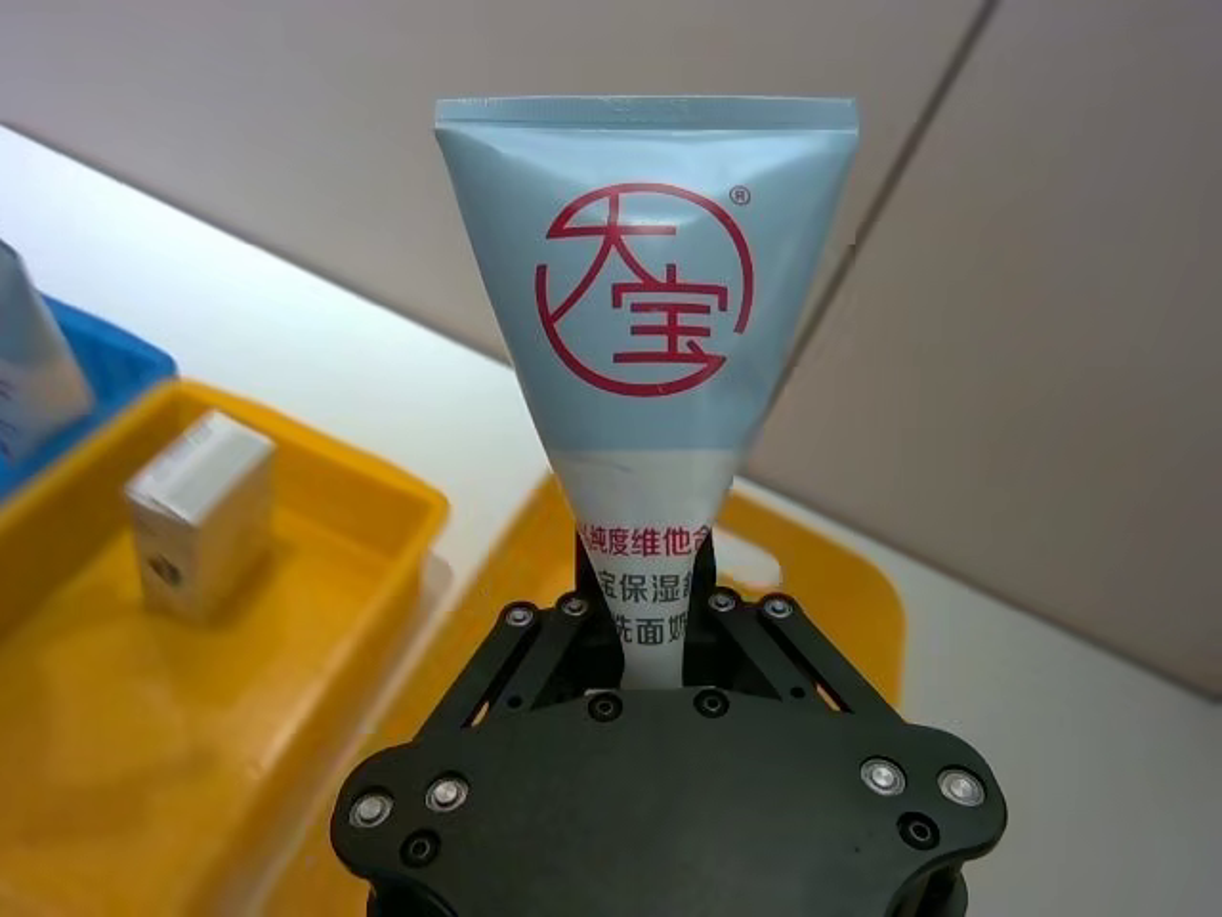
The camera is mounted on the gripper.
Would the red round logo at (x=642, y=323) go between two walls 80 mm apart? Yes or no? yes
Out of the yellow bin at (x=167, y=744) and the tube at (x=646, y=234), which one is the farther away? the yellow bin
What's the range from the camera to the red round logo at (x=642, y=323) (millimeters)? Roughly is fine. roughly 127 mm
